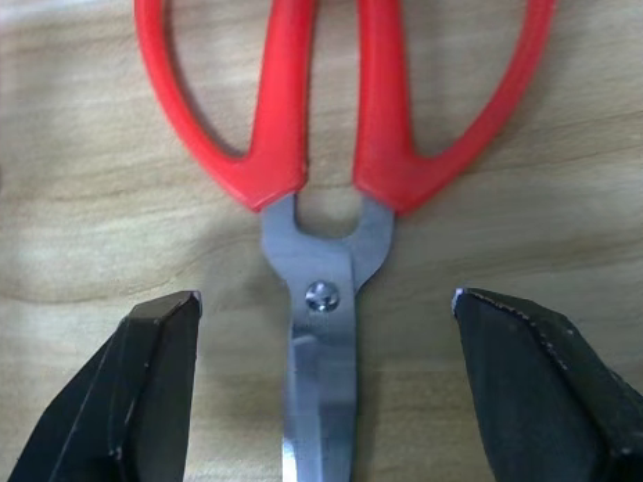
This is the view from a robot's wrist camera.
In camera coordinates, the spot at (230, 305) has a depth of 11.5 cm.
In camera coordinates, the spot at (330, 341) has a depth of 10.8 cm.
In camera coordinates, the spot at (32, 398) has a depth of 11.6 cm.
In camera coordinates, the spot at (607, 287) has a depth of 10.9 cm.
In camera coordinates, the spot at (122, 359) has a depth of 7.3 cm.
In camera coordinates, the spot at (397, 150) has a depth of 11.3 cm.
